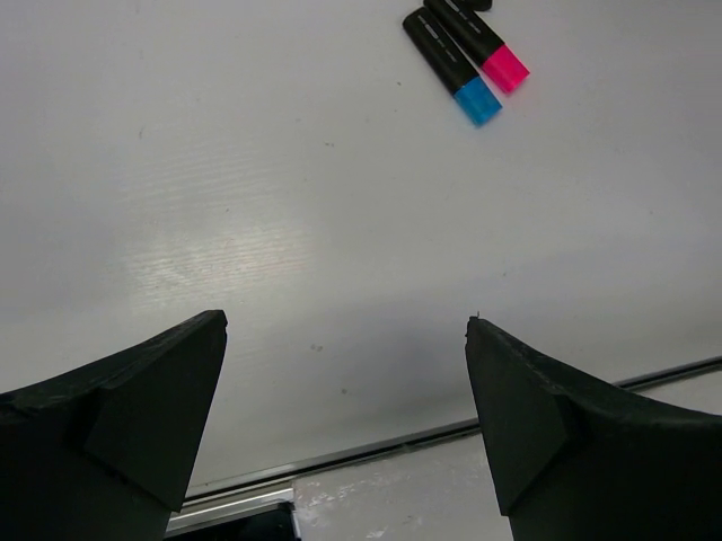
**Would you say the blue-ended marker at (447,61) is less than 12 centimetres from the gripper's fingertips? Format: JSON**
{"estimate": false}

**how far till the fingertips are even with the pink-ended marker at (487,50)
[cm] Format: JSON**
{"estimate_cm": 28.3}

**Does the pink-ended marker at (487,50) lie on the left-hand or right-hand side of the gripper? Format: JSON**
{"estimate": "right"}

